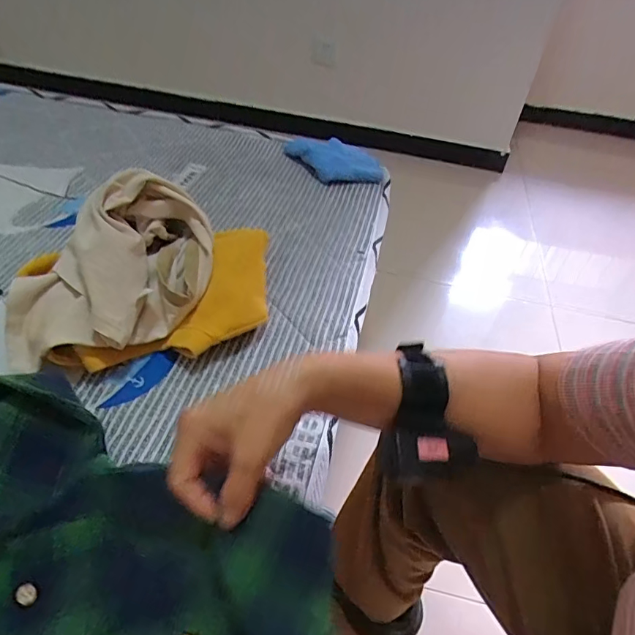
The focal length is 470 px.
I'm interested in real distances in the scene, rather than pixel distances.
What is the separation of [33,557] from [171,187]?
13.35 inches

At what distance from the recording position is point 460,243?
2487mm

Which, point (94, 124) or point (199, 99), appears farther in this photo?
point (199, 99)

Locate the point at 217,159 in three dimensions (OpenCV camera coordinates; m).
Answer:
(-0.168, -0.265, 0.795)

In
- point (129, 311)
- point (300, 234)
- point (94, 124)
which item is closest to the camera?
point (129, 311)

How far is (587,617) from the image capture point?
0.405m

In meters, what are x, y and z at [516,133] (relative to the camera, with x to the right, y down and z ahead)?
(0.860, -0.794, 2.044)

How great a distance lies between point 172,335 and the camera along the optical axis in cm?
47.5

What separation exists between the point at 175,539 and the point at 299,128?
6.575 ft

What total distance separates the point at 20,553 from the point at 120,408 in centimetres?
13.7

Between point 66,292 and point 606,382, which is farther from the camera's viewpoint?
point 66,292

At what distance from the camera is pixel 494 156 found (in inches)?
74.43

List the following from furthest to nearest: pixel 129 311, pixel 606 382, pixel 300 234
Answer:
pixel 300 234, pixel 129 311, pixel 606 382

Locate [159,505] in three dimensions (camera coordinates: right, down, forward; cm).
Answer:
(-11.2, 13.4, 33.7)

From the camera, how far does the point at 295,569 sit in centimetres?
32.3

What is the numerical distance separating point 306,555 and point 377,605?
38.9 cm

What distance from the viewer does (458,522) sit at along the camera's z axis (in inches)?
16.81

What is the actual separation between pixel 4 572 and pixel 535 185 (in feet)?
8.034

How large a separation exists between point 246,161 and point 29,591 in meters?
0.682

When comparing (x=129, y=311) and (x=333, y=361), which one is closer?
(x=333, y=361)

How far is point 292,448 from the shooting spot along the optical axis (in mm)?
422

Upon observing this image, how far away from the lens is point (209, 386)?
464 millimetres

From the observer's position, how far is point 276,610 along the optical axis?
31.2cm
